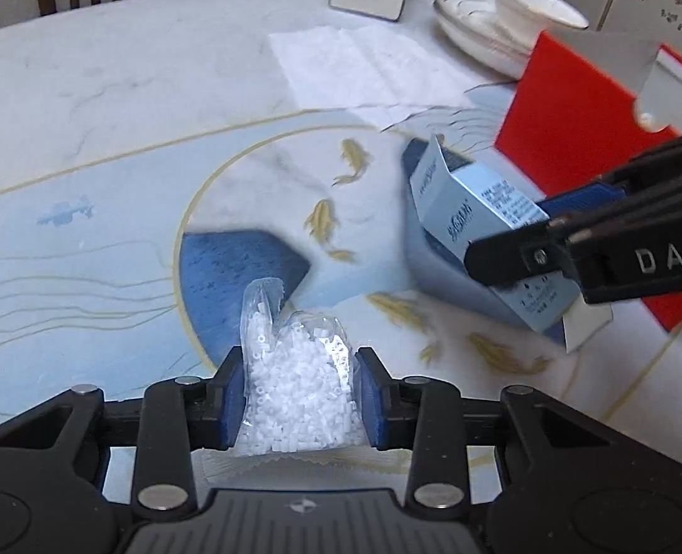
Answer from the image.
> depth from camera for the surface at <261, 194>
28.0 cm
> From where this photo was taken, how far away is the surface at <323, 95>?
36.0 cm
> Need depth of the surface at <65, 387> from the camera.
18.4 cm
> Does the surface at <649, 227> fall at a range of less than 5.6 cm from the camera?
no
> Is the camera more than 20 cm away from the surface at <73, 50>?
yes
